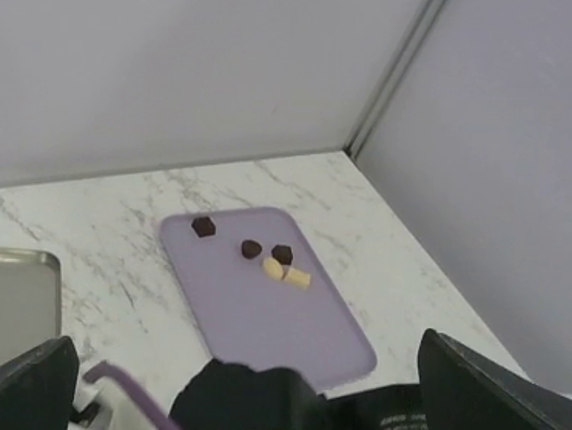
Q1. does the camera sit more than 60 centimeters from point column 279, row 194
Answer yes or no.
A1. yes

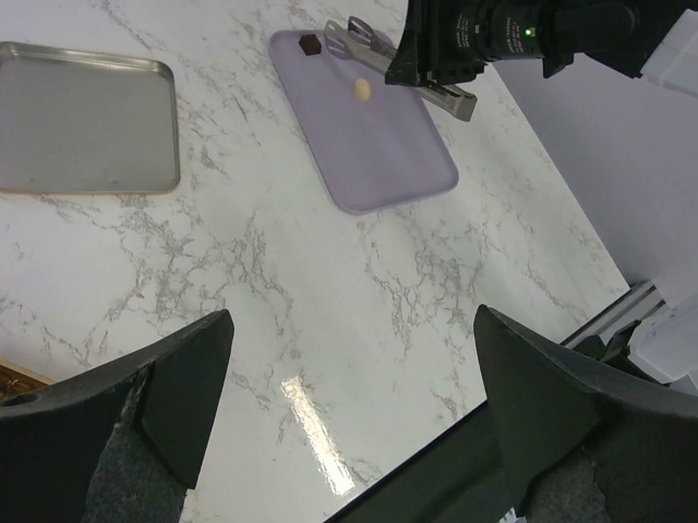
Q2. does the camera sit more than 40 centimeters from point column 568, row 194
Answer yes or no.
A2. yes

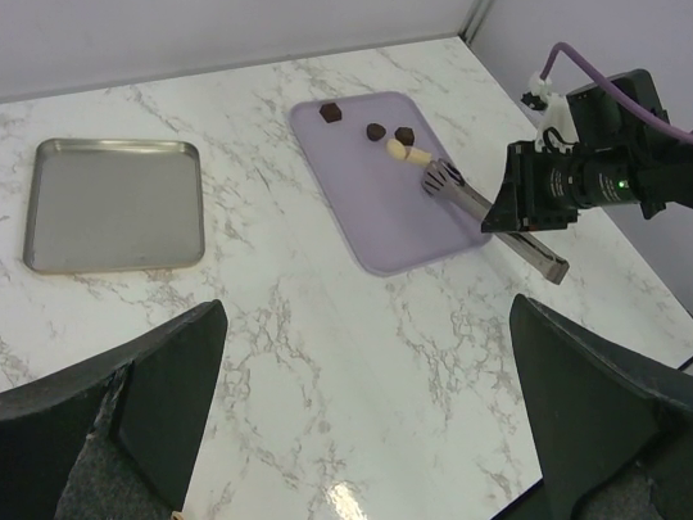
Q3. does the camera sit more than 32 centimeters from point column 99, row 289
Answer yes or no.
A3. yes

